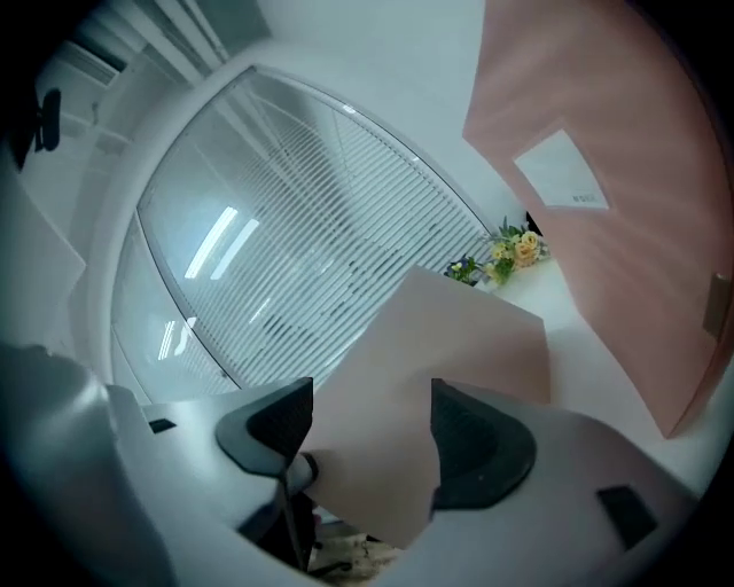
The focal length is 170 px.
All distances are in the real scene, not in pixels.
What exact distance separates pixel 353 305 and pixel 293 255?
258 mm

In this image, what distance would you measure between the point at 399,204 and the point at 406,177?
0.358 feet

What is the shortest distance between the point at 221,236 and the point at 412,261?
2.293 ft

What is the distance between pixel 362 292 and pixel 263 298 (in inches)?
13.58

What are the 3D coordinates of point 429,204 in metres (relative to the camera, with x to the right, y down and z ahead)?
(0.201, -0.296, 0.520)

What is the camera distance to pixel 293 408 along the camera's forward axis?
0.07m

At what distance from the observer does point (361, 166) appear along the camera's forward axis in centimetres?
51.3

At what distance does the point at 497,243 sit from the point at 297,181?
2.132ft

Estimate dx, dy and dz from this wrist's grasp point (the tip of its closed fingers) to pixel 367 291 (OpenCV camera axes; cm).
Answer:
(0.4, -6.0, 43.3)

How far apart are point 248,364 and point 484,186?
3.488 feet

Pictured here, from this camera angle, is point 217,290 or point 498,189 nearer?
point 498,189

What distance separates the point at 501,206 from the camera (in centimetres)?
46.3

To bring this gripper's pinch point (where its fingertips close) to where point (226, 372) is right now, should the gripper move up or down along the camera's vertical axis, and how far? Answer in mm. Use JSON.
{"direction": "down", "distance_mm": 260}

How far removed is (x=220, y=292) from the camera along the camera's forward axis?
0.54m

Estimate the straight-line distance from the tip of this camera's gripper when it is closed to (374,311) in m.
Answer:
0.43

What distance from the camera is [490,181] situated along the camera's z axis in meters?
0.45

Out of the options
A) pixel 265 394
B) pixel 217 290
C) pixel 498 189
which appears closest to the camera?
pixel 265 394

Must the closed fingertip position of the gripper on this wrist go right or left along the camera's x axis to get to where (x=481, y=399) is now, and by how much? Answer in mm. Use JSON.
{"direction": "right", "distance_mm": 52}

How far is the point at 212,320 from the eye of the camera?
55.5 cm

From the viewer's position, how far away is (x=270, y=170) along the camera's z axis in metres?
0.50

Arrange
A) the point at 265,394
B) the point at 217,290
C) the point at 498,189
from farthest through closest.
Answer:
the point at 217,290 → the point at 498,189 → the point at 265,394

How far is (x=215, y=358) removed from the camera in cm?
54.1

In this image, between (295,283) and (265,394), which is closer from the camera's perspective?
(265,394)

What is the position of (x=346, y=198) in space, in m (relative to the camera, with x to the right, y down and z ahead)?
(-0.071, -0.310, 0.520)

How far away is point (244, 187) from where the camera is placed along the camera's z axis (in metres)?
0.50

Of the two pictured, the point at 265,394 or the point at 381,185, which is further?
the point at 381,185

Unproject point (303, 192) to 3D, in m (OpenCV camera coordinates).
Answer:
(-0.219, -0.343, 0.513)
